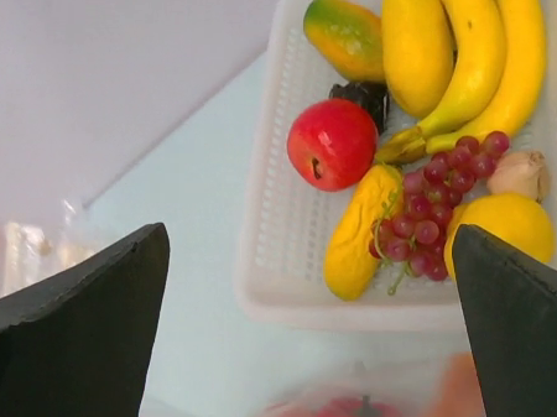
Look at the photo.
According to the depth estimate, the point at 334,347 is 420 millimeters from the camera.
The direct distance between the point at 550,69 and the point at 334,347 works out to 283 millimeters.
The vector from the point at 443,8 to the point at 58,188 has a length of 585 millimeters.
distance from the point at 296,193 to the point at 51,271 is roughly 517 millimeters
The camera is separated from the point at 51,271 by 783 millimeters.
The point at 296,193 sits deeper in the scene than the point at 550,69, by 88 millimeters.
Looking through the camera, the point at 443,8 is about 389 millimeters away.
